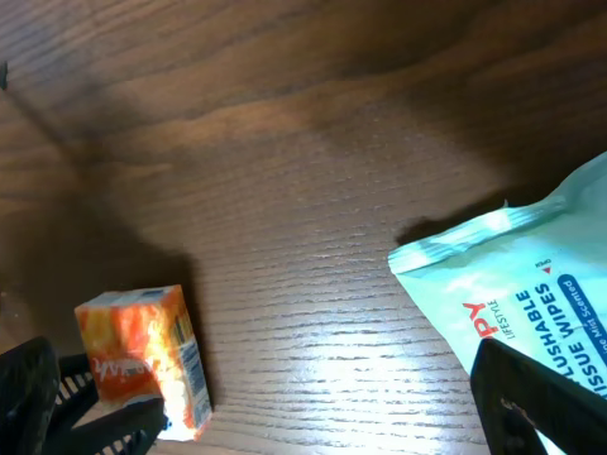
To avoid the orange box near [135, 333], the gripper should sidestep right.
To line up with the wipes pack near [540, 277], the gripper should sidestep right.
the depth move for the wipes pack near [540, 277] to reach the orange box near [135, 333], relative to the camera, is farther
